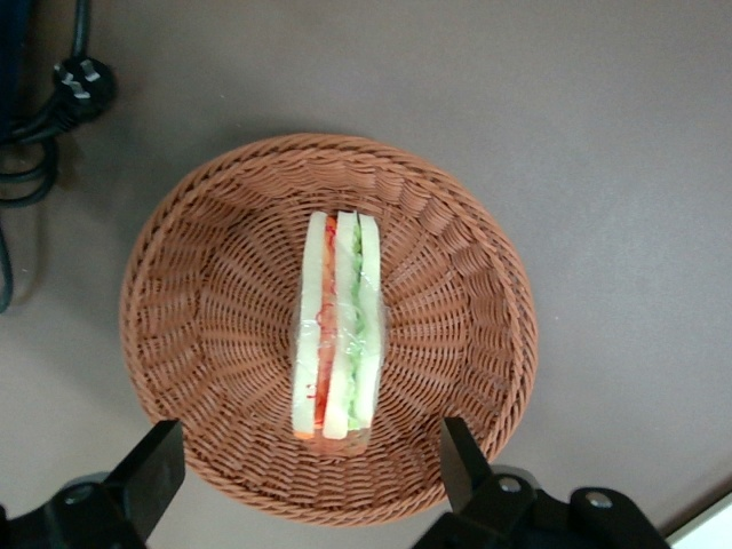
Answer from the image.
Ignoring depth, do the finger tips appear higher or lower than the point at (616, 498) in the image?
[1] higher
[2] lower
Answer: [1] higher
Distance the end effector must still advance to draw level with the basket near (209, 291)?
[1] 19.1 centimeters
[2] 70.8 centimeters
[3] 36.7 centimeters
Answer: [1] 19.1 centimeters
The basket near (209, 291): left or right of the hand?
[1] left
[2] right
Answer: [1] left
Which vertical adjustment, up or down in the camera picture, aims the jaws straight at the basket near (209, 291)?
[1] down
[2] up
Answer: [2] up
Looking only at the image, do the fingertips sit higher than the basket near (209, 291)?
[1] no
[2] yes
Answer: [1] no
